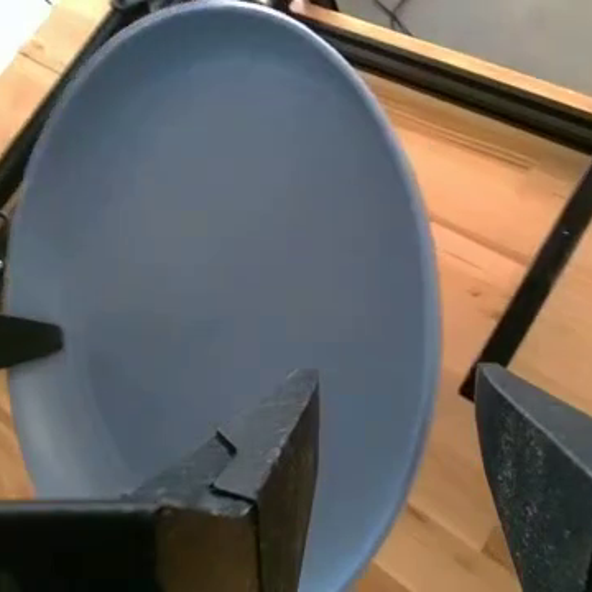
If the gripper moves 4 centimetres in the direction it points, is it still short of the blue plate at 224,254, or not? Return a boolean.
True
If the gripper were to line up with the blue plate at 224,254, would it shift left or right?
Left
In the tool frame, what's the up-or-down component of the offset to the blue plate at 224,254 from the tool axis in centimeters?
Up: 0.3 centimetres
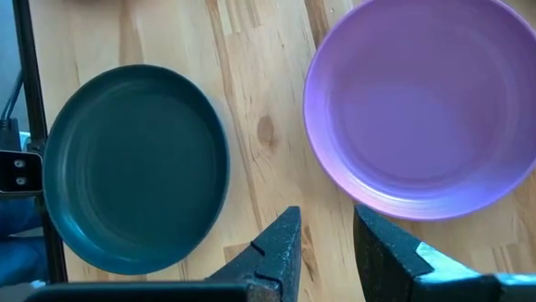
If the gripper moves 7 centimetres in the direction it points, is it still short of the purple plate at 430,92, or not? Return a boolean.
True
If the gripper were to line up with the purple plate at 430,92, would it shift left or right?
Right
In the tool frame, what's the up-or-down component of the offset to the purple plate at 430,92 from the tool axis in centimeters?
Up: 2.4 centimetres
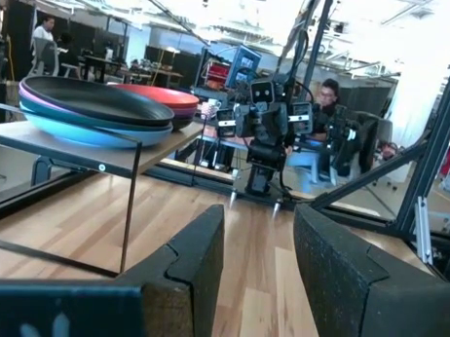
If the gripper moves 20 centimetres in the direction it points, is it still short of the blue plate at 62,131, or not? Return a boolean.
True
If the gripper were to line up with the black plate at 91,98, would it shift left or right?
Left
